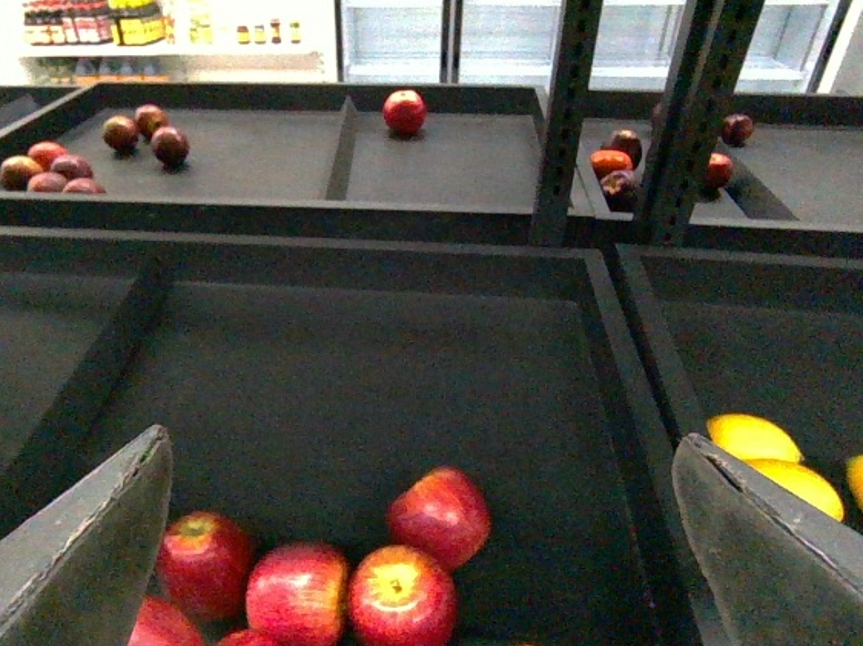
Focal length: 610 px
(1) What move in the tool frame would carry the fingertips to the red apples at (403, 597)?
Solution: Right 0.013 m, down 0.318 m and forward 0.197 m
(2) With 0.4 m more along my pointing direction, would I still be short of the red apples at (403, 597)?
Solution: No
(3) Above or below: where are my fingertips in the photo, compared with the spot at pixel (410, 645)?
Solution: Above
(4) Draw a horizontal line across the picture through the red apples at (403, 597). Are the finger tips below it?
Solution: No
